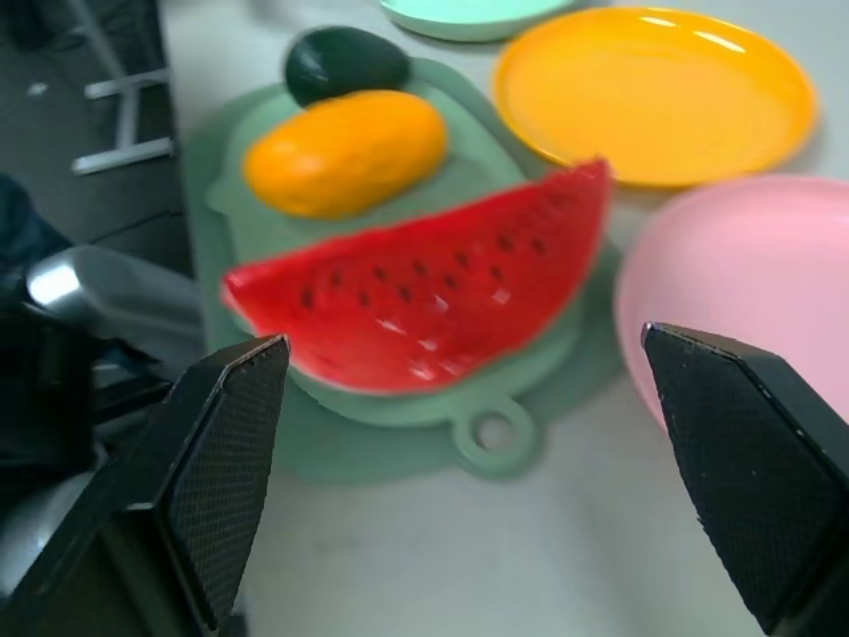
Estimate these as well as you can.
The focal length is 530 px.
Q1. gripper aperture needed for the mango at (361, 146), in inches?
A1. 2.5 in.

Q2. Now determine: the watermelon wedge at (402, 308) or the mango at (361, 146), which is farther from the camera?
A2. The mango.

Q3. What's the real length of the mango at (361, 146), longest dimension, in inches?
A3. 4.2 in.

